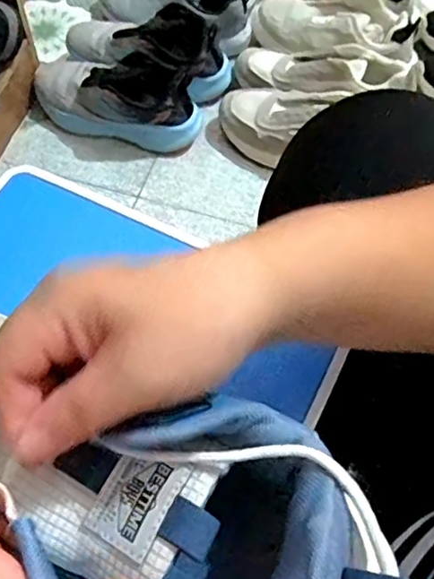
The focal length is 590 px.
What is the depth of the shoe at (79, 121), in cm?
93.7
